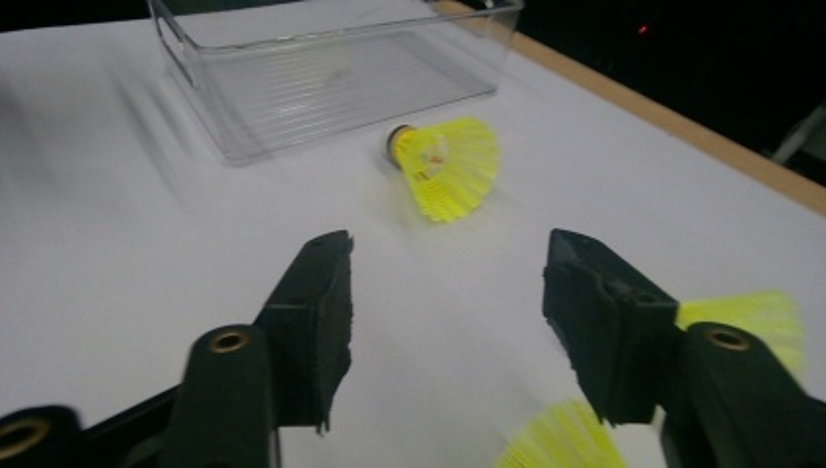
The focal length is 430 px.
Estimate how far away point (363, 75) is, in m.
0.292
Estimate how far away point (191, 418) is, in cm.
5.1
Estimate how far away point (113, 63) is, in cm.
35.2
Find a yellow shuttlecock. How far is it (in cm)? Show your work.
Location: (445, 153)
Endpoints: (439, 124), (452, 219)
Size in the image = √((452 − 439)² + (219 − 124)²) = 96 px
Actual size ≈ 5.9 cm
Distance = focal length × actual size / size in the image = 430 × 5.9 / 96 = 26.4 cm
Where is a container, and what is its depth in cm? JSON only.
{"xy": [297, 73], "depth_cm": 26.2}
